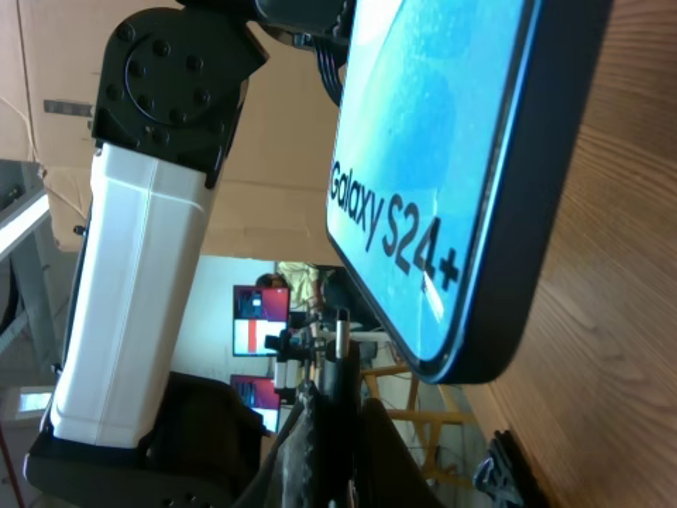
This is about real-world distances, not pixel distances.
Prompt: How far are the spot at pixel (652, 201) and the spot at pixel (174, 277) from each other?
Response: Just about 36.3 cm.

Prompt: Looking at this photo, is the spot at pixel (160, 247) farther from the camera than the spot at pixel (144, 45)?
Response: yes

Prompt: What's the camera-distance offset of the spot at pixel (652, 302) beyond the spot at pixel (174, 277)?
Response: 10.0 cm more distance.

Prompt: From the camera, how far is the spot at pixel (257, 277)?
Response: Somewhere near 320.9 cm.

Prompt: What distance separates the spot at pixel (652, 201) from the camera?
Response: The camera is 35.7 cm from the spot at pixel (652, 201).

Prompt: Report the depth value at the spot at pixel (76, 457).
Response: Roughly 27.8 cm from the viewpoint.

